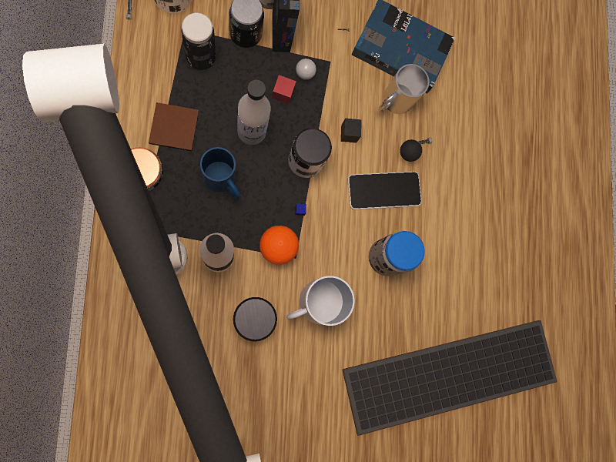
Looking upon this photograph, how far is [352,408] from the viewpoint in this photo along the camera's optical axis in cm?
112.7

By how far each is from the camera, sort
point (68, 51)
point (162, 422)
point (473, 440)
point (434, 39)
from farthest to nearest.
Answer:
point (434, 39) → point (473, 440) → point (162, 422) → point (68, 51)

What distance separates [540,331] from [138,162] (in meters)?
0.886

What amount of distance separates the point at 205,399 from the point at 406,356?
0.645 meters

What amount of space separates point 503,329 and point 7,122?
1.120m

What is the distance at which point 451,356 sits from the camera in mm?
1167

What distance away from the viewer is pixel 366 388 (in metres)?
1.135

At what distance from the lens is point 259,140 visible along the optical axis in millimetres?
1170

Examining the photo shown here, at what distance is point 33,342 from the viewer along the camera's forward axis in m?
1.449

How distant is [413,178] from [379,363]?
1.282 feet

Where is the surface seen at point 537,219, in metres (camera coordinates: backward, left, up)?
(-1.249, -0.499, 0.026)

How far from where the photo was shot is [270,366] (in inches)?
44.52

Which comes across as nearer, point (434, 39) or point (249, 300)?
point (249, 300)

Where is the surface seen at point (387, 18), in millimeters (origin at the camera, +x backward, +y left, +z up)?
(-1230, -171, 457)

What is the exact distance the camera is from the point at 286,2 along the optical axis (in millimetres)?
1053

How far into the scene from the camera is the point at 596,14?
4.397 feet

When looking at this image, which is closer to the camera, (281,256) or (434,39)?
(281,256)
